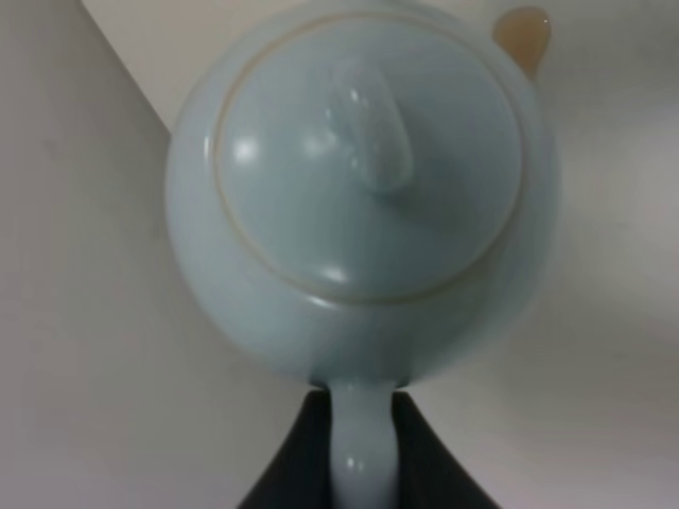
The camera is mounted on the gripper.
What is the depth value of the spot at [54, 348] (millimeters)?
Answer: About 287 millimeters from the camera.
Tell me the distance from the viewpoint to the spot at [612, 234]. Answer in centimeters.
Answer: Depth: 18.5 centimeters.
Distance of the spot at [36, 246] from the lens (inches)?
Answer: It's about 11.5 inches away.
